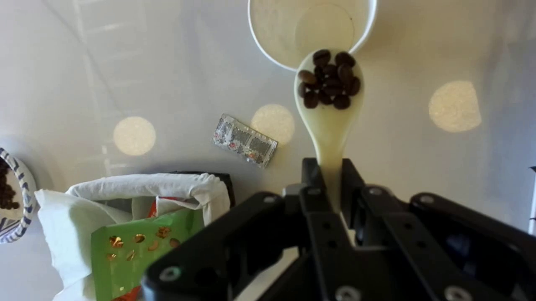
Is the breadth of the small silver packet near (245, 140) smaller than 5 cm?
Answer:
yes
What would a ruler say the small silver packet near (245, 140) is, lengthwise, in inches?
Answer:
~3.0 in
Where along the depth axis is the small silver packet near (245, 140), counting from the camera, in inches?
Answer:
~14.0 in
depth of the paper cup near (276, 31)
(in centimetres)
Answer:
~26.7 cm
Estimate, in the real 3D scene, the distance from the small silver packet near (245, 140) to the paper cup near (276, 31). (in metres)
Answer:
~0.132 m
